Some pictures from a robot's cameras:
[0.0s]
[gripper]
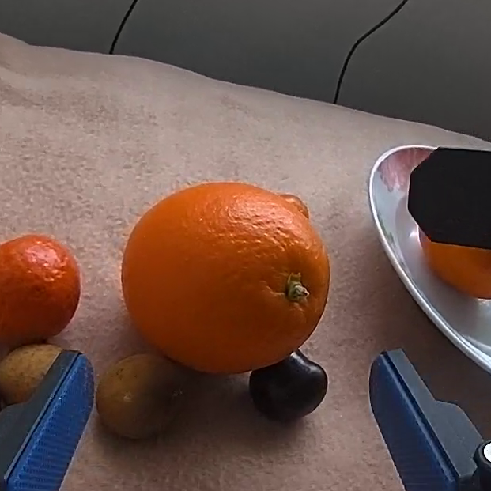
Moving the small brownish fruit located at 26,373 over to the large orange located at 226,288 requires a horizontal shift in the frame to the right.
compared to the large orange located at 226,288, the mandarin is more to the left in this shot.
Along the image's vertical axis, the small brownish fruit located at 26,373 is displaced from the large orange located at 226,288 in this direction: down.
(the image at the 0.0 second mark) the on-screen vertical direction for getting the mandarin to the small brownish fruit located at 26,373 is down
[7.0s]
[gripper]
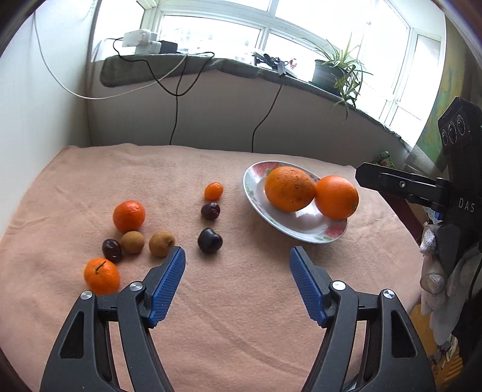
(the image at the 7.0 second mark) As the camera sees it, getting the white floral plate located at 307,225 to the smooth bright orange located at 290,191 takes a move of 3.3 cm to the left, 4.8 cm up and 2.0 cm back.
